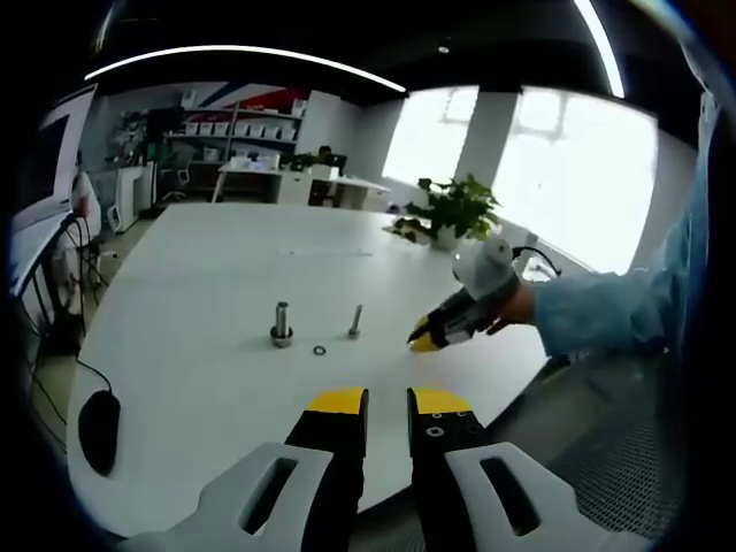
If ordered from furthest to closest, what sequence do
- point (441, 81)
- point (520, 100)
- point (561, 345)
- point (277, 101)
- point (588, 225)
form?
point (277, 101) → point (441, 81) → point (520, 100) → point (588, 225) → point (561, 345)

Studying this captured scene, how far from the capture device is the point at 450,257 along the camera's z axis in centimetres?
98.1

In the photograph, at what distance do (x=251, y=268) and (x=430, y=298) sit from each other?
0.44 m

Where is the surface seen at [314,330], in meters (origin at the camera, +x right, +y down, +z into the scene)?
(-0.115, 0.084, 0.384)

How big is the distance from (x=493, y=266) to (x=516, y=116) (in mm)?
3020

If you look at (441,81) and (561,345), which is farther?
(441,81)

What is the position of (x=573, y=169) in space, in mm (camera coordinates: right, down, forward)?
(1888, -1097, 1693)

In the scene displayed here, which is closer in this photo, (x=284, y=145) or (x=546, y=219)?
(x=546, y=219)

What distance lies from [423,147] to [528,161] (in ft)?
6.19

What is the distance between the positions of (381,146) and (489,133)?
2541 mm

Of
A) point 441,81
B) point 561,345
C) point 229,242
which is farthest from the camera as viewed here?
point 441,81

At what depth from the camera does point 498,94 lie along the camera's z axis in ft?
7.21

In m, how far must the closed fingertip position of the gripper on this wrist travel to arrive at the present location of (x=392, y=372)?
0.24

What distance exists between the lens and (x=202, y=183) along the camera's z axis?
149.45 inches

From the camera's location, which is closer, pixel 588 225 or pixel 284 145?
pixel 588 225

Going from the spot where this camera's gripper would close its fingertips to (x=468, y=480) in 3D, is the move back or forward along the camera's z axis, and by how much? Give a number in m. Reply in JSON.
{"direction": "back", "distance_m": 0.079}

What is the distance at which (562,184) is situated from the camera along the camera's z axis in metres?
1.82

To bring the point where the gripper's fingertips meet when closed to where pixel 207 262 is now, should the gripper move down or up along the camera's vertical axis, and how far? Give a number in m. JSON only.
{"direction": "up", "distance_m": 0.090}

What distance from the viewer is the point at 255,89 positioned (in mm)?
3530

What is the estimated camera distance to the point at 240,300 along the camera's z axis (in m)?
0.39

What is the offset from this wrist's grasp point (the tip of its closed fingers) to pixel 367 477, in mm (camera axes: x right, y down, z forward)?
(-15, 156, 67)

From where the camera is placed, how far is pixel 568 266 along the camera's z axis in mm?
1859

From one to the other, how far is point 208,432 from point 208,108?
5977 millimetres

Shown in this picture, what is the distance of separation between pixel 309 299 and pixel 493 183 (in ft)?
9.07

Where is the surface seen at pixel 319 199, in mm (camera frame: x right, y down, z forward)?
(-1117, -1376, 3931)

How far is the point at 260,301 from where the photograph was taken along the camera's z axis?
16.01 inches

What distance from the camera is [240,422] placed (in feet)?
0.66
